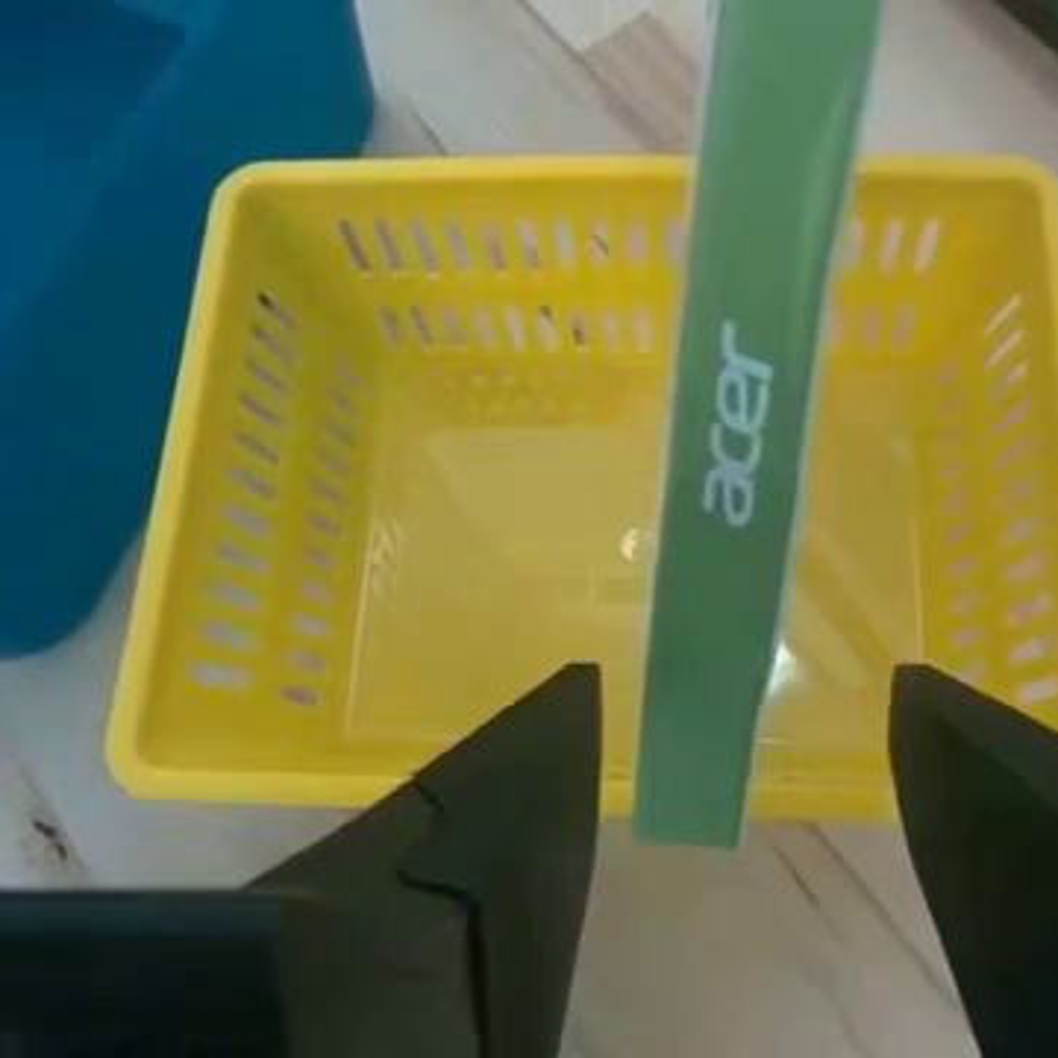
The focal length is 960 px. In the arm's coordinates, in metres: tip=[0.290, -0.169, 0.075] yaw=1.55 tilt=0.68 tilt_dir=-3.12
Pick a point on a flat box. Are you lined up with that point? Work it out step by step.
Flat box: at (762, 383)
Going straight down, the gripper lands at: (750, 700)
Offset right in the picture ≈ 0.000 m
Offset up in the picture ≈ 0.028 m
Picture right, in the arm's axes = (cos(yaw), sin(yaw)) = (cos(1.55), sin(1.55)) = (0.021, 1.000)
Picture up, in the arm's axes = (-sin(yaw), cos(yaw)) = (-1.000, 0.021)
Move = offset right * picture right + offset up * picture up = 0.000 * (0.021, 1.000) + 0.028 * (-1.000, 0.021) = (-0.028, 0.001) m
Goal = tip + move = (0.290, -0.169) + (-0.028, 0.001) = (0.262, -0.168) m
Length of the move = sqrt((-0.028)^2 + 0.001^2) = 0.028 m
Lined up (within 0.02 m)? 0.028 >= 0.02, so no
